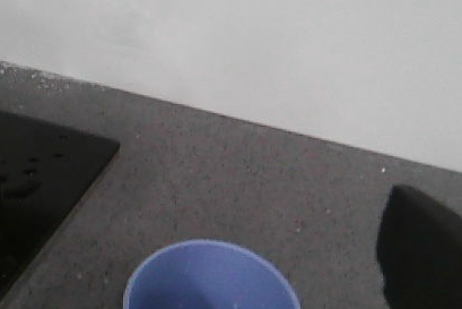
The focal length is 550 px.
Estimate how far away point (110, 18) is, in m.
0.60
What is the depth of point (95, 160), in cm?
50.8
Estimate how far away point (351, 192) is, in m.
0.51
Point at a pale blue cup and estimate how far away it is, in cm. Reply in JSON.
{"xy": [205, 300], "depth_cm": 30.0}
